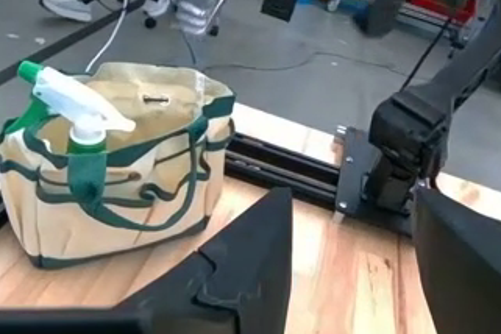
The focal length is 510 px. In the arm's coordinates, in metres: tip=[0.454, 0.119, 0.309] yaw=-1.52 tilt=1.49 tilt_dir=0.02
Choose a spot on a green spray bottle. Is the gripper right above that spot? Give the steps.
Green spray bottle: at (88, 122)
Going straight down, the gripper lands: below the picture
Error right in the picture ≈ -0.149 m
Error up in the picture ≈ 0.269 m
Picture right, in the arm's axes = (cos(yaw), sin(yaw)) = (cos(-1.52), sin(-1.52)) = (0.051, -0.999)
Picture up, in the arm's axes = (-sin(yaw), cos(yaw)) = (0.999, 0.051)
Move = error right · picture right + error up · picture up = -0.149 · (0.051, -0.999) + 0.269 · (0.999, 0.051) = (0.261, 0.163) m
Goal = tip + move = (0.454, 0.119) + (0.261, 0.163) = (0.715, 0.282) m
Distance to move = √(0.261² + 0.163²) = 0.308 m
Lined up (within 0.02 m)? 0.308 ≥ 0.02, so no
